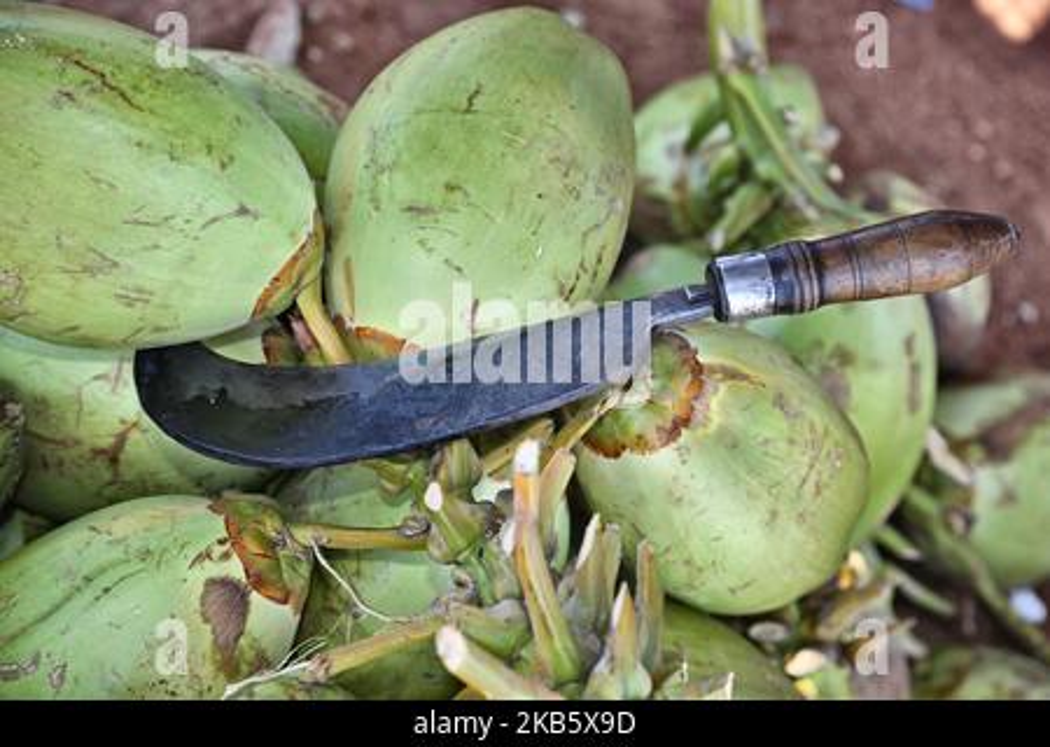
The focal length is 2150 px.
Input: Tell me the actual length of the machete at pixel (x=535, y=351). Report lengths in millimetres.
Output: About 422 mm
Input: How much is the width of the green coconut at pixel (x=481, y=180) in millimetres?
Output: About 153 mm
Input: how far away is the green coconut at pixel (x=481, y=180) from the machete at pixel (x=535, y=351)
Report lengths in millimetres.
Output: About 89 mm
